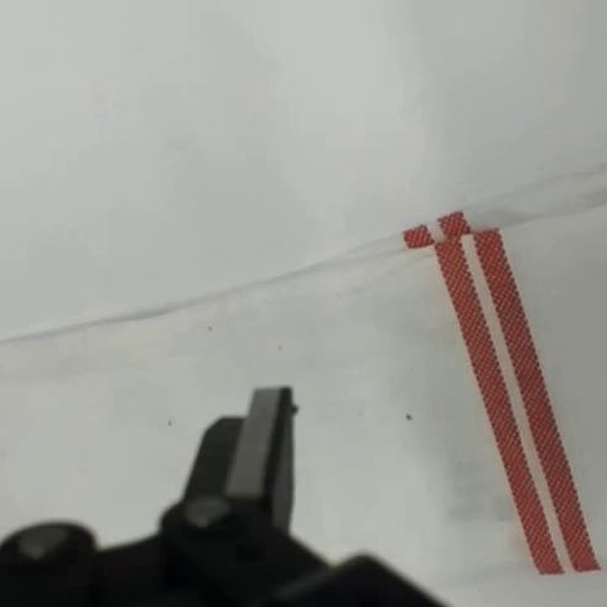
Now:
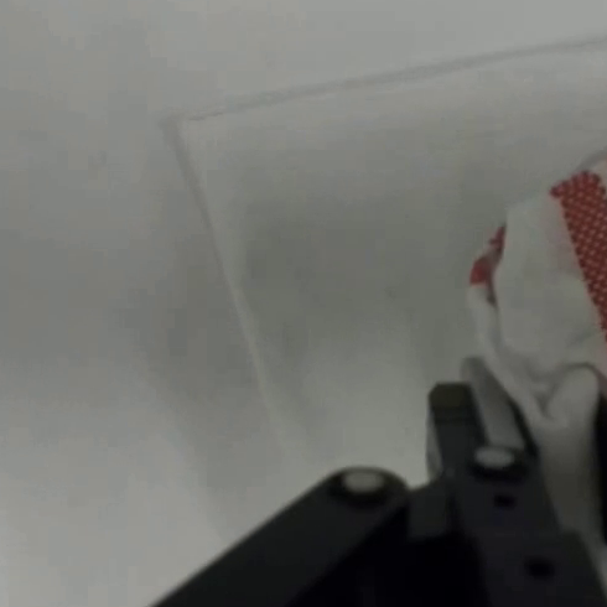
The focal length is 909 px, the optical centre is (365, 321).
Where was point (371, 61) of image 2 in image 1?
[188, 248]
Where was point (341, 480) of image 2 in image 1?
on the gripper
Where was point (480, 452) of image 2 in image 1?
on the gripper
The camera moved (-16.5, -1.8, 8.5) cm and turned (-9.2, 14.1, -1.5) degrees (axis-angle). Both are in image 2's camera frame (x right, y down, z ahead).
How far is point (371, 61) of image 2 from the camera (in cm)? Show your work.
Match in image 1: (188, 248)
Lens distortion: small
Without the rotation = (188, 248) rotated by (9.2, -14.1, 1.5) degrees = (-66, 76)
Shift in x = -66 - 371 = -437 px
Pixels from centre = -66 - 365 = -431 px
Depth = (focal length * move right - pixels from centre * move ahead) / shift = (909 * (-16.5) - (-431) * 8.5) / (-437) = (-14998.5 - (-3663.5)) / (-437) = -11335 / (-437) = 25.9 cm
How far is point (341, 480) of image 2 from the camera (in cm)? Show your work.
Match in image 1: it moves with the camera, so can't triangulate
Depth by eye ≈ 12.3 cm
